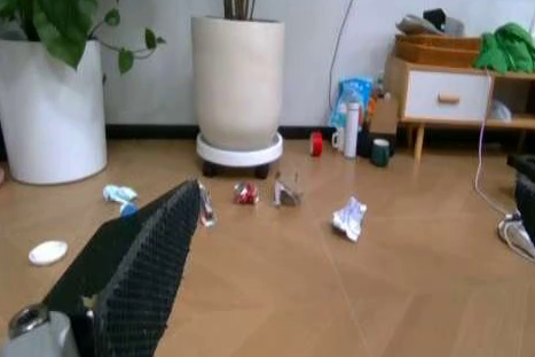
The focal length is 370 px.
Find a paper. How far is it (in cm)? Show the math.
Pixel: (348, 218)
Endpoints: (339, 233), (364, 204)
Apparent size = sqrt((364 - 339)^2 + (233 - 204)^2) = 38 px
True size ≈ 13.5 cm
Depth = focal length * true size / apparent size = 370 * 13.5 / 38 = 131.4 cm
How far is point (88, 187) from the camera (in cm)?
142.9
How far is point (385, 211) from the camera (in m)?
1.48
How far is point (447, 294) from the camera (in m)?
1.08
